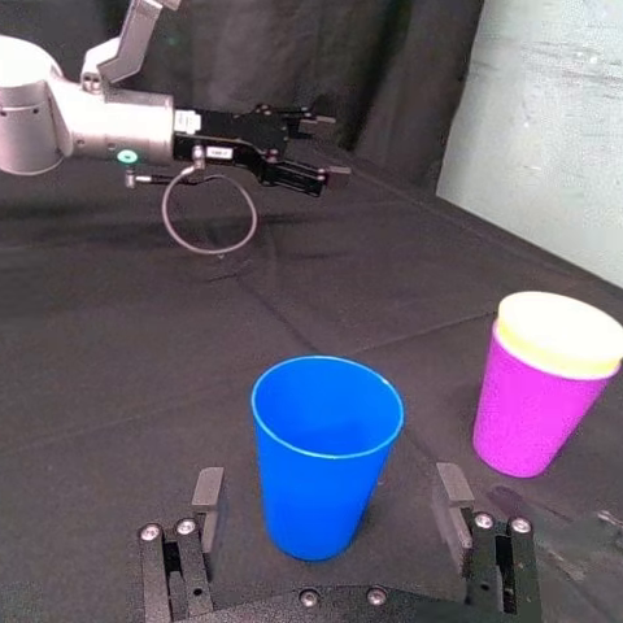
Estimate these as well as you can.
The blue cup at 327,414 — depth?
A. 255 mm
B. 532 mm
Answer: A
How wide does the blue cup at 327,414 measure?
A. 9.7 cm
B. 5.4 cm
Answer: B
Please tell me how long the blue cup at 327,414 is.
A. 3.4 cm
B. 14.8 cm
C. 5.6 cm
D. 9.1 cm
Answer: D
